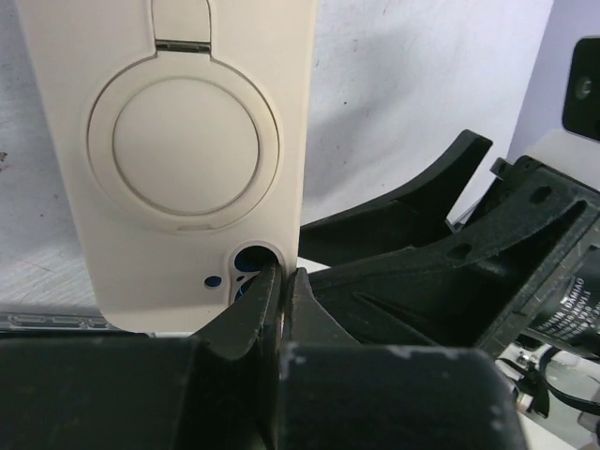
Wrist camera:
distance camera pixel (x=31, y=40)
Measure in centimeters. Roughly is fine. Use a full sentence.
Seen from the camera, pixel (x=31, y=40) lies at a depth of 9 centimeters.
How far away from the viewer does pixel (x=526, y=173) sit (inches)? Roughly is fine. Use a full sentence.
From where the picture was taken, pixel (x=526, y=173) is about 6 inches away.
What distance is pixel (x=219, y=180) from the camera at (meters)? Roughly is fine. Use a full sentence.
Relative to the camera, pixel (x=219, y=180) sits at a depth of 0.12 meters.
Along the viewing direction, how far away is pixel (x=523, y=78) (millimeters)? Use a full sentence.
The z-distance from the camera to pixel (x=523, y=78) is 507 millimeters.
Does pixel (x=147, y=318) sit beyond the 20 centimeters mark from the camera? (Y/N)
N.
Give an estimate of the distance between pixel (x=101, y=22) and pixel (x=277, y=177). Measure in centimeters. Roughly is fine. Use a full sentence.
Measured point to point, pixel (x=101, y=22) and pixel (x=277, y=177) are 6 centimeters apart.
